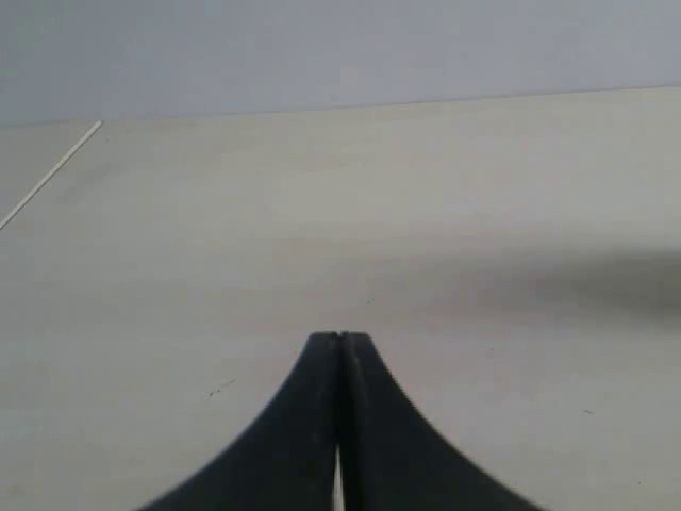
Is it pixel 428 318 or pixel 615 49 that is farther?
pixel 615 49

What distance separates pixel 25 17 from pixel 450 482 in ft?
2.382

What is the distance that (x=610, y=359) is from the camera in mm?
323

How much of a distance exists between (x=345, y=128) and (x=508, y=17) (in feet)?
0.709

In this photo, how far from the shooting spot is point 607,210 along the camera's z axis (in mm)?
446

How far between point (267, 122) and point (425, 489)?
622 mm

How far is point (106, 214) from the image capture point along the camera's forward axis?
0.510m

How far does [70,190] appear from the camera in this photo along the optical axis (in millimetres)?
556

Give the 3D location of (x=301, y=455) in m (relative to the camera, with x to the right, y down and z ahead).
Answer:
(-0.005, 0.030, 0.070)

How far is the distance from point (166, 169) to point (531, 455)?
1.491ft

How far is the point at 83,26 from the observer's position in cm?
61.9

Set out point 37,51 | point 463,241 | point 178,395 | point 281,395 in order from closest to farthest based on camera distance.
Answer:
point 281,395 → point 178,395 → point 463,241 → point 37,51

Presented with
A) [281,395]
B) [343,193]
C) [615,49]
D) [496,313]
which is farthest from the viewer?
[615,49]

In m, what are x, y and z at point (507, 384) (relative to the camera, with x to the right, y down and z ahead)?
(0.101, 0.091, 0.315)

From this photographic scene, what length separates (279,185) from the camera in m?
0.527

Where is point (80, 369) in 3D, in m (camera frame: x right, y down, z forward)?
(-0.173, 0.092, 0.354)

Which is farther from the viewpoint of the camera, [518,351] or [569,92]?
[569,92]

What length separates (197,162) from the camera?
583 mm

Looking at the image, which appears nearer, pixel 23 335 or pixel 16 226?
pixel 23 335

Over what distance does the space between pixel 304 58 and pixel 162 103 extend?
0.197m

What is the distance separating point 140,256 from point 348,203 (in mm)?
188

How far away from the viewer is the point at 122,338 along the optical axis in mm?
374

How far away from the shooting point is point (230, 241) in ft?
1.499
